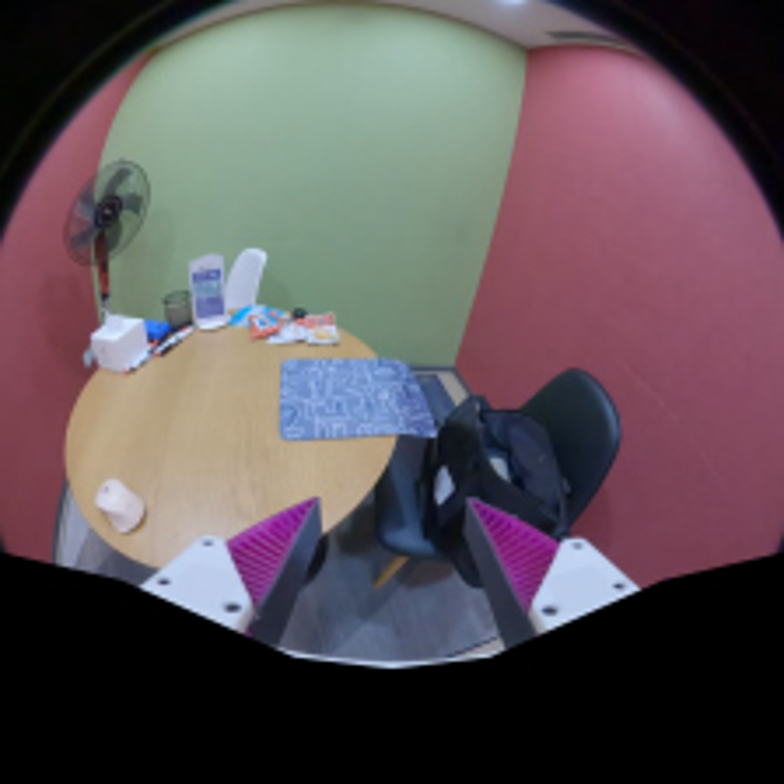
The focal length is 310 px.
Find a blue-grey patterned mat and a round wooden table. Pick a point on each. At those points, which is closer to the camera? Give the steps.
Blue-grey patterned mat: pixel (358, 400), depth ≈ 60.3 cm
Round wooden table: pixel (194, 439), depth ≈ 44.2 cm
Depths: 44.2 < 60.3
Closer to the camera: round wooden table
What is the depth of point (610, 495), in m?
0.940
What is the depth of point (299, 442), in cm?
49.2
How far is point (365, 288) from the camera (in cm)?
163.2
